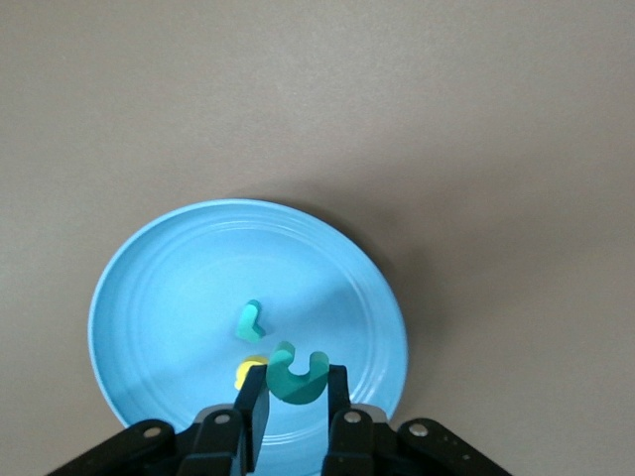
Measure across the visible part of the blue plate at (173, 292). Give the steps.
Real span ≈ 18.7 cm
Edge pixels: (89, 323), (395, 301)
Span in the image = √((395 − 89)² + (323 − 301)²) = 307 px
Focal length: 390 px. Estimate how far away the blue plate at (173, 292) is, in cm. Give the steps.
Distance = focal length × real span ÷ span in the image = 390 × 18.7 ÷ 307 = 23.8 cm
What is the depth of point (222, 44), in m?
0.217
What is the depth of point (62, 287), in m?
0.259
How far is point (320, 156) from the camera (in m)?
0.229
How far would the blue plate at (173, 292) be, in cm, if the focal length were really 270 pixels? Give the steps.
Distance = focal length × real span ÷ span in the image = 270 × 18.7 ÷ 307 = 16.4 cm
